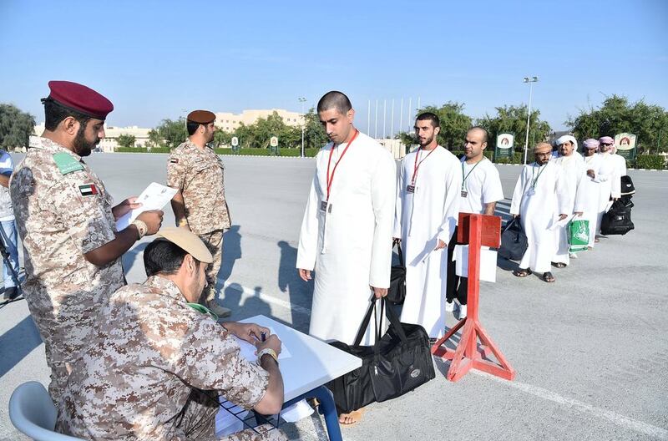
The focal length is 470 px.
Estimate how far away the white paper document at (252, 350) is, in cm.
219.7
